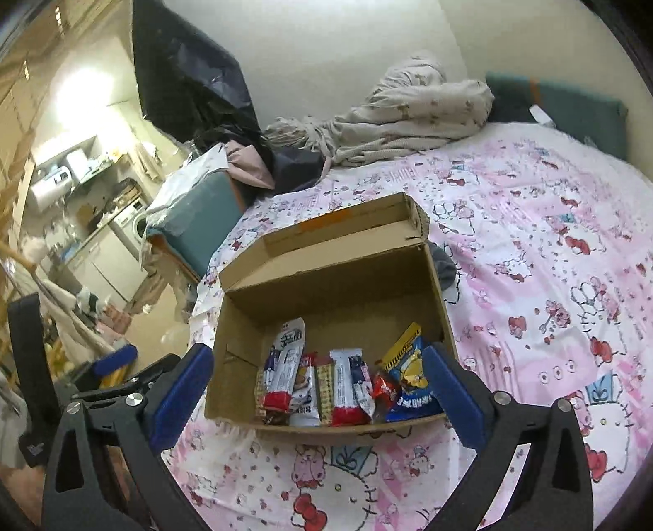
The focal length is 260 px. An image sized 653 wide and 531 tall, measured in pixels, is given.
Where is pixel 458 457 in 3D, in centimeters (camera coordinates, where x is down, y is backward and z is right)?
(20.3, -18.8, 14.4)

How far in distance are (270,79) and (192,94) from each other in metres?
0.63

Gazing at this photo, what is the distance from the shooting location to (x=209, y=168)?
893mm

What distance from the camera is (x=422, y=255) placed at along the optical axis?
282 millimetres

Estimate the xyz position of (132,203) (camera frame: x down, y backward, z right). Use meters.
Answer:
(-0.735, -2.273, -2.233)

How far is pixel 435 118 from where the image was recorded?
80.8 centimetres

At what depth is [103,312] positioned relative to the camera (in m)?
1.60

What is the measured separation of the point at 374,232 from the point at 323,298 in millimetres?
135

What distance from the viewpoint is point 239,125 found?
1.01m

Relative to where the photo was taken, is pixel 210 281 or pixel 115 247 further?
pixel 115 247

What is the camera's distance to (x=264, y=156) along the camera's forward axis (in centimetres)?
105.7

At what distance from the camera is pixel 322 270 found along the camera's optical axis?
0.31 meters

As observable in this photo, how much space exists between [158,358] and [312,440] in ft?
4.83

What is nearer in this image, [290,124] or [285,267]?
[285,267]

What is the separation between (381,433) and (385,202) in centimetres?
36.4

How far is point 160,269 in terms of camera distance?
0.92 metres

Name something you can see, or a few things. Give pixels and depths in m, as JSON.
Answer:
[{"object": "box", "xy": [337, 287], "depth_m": 0.335}]

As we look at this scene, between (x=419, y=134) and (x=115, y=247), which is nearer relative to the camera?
(x=419, y=134)
